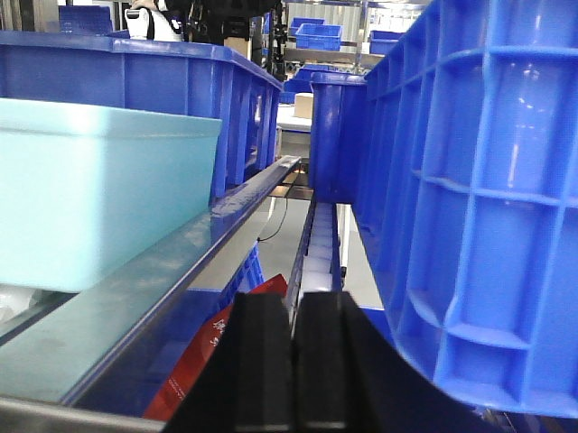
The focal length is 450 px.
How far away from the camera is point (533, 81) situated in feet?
0.504

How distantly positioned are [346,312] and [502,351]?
105mm

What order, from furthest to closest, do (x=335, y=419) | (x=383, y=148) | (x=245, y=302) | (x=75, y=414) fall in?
(x=383, y=148) > (x=75, y=414) > (x=245, y=302) > (x=335, y=419)

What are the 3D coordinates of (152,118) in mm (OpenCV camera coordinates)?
(-85, -53, 278)

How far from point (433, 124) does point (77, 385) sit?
0.177 metres

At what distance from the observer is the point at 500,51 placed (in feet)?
0.502

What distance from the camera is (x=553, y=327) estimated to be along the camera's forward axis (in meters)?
0.168

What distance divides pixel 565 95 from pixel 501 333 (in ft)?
0.291

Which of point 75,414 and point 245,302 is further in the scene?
point 75,414

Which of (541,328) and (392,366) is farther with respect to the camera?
(541,328)

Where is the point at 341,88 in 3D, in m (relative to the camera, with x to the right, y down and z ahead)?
(0.067, -0.148, 0.574)

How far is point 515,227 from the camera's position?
164 mm

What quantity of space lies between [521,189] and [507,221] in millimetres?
12

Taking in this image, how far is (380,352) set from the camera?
8.5cm

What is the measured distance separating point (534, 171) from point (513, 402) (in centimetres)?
8.7

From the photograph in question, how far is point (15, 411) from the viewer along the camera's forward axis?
15.7 cm

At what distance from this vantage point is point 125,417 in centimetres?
16.4

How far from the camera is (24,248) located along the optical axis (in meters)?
0.235

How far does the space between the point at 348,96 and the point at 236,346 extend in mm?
521

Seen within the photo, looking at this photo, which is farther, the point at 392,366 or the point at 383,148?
the point at 383,148

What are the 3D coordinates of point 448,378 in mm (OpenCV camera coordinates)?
(64, 70, 181)

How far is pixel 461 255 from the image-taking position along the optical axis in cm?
17.2

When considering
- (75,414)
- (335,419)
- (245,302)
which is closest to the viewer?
(335,419)
